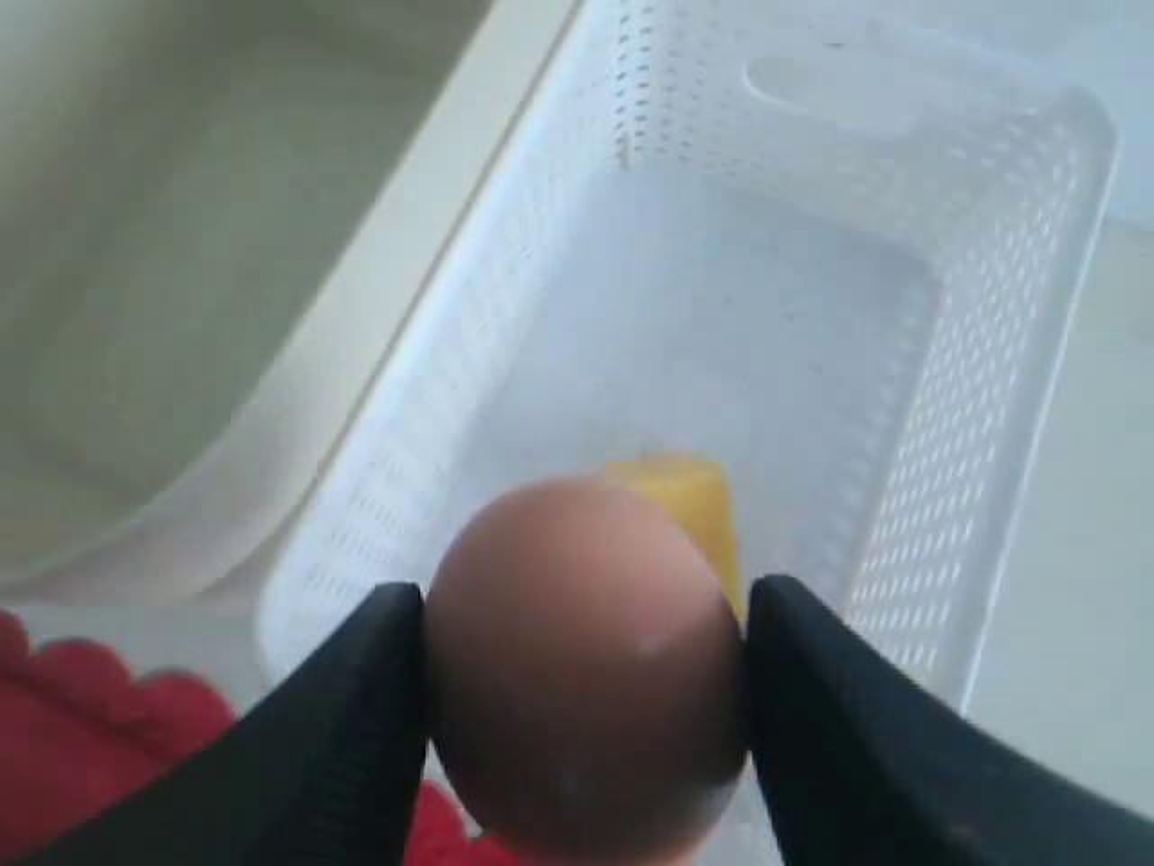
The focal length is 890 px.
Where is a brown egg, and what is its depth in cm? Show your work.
Position in the image: (583, 635)
Edge pixels: (430, 680), (739, 665)
Size in pixels = sqrt((739 - 430)**2 + (680 - 665)**2) = 309 px
Real size ~ 3.6 cm
Distance from the camera = focal length * real size / size in pixels = 890 * 3.6 / 309 = 10.4 cm
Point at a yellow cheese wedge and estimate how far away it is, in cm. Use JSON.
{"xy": [687, 486], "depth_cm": 24.4}
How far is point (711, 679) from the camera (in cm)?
10.0
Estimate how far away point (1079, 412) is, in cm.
30.2
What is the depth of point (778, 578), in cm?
11.6
